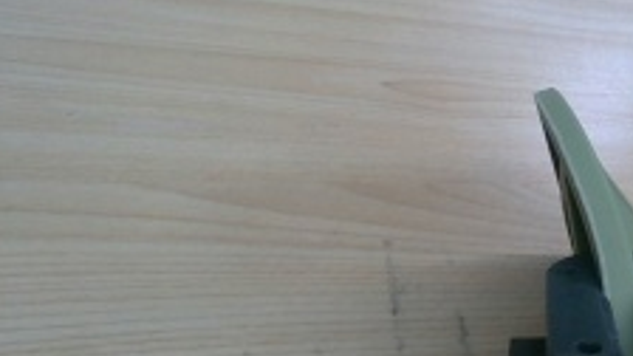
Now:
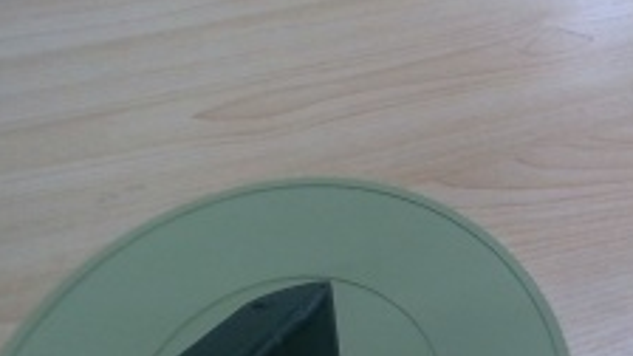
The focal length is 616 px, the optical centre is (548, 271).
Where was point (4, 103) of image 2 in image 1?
[225, 31]
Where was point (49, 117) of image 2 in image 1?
[261, 52]
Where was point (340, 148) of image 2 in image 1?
[499, 139]
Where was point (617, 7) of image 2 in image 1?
out of view
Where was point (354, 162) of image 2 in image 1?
[510, 153]
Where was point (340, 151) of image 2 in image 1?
[499, 142]
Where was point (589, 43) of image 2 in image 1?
out of view
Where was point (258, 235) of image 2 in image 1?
[434, 188]
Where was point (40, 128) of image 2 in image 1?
[254, 59]
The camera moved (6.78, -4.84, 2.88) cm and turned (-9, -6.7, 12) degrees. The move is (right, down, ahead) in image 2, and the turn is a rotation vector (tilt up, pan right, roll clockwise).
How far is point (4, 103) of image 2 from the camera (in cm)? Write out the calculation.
In image 1: (225, 31)
Lens distortion: too large to triangulate
Estimated depth ≈ 21.1 cm
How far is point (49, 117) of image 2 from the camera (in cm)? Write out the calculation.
In image 1: (261, 52)
Lens distortion: too large to triangulate
Estimated depth ≈ 21.1 cm
